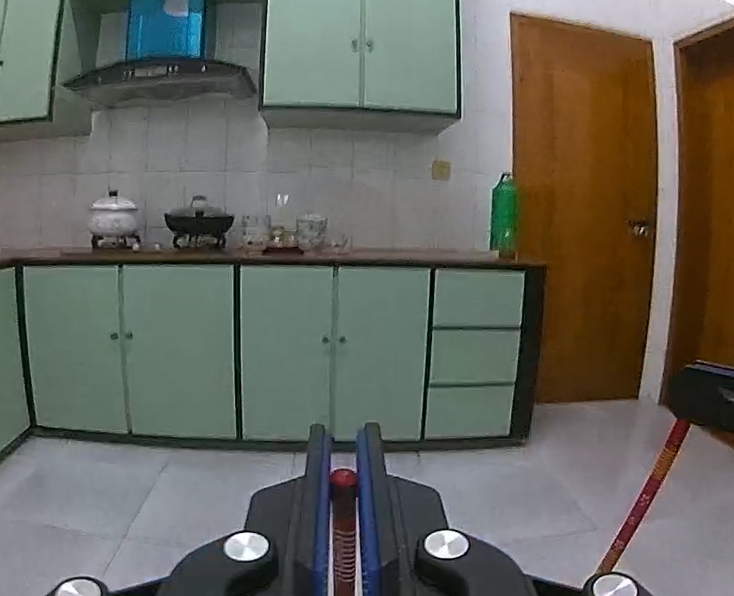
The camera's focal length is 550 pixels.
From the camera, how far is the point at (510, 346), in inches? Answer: 83.3 in
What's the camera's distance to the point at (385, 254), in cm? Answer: 211.6 cm
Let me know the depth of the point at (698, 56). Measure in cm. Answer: 234.1 cm
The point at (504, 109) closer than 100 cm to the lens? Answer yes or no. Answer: no
